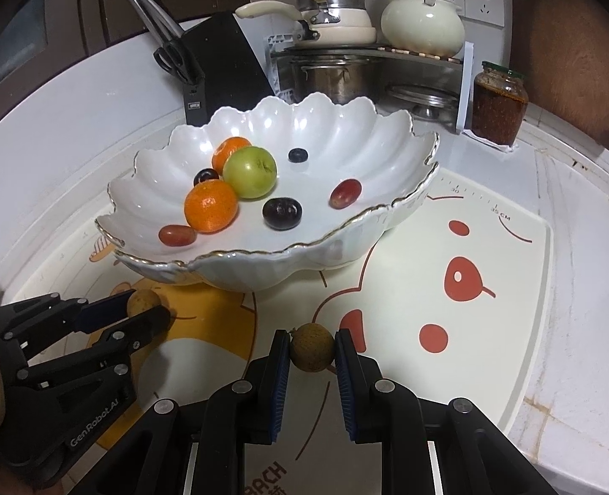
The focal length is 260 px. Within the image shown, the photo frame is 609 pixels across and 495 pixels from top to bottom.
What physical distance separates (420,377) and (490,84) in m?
0.442

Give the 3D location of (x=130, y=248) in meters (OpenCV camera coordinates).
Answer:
(-0.109, -0.001, 0.137)

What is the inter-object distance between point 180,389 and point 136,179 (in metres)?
0.200

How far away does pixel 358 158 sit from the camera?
0.261 metres

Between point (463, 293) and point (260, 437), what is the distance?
0.159m

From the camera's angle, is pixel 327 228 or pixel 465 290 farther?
pixel 327 228

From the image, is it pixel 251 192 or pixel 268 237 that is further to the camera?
pixel 251 192

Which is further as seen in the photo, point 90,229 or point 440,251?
point 90,229

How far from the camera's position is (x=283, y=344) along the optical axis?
10.0 cm

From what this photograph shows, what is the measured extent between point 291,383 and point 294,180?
0.631 ft

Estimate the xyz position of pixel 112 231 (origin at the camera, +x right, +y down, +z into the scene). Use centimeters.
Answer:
(-13.4, -1.4, 14.6)

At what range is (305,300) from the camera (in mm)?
168

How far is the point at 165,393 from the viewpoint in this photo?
0.127 m

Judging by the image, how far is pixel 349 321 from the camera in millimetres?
153

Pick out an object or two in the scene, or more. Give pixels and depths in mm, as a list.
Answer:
- cartoon-printed mat (498, 315): 139 mm

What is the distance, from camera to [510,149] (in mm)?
320

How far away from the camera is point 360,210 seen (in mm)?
208

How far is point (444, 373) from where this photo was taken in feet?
0.394
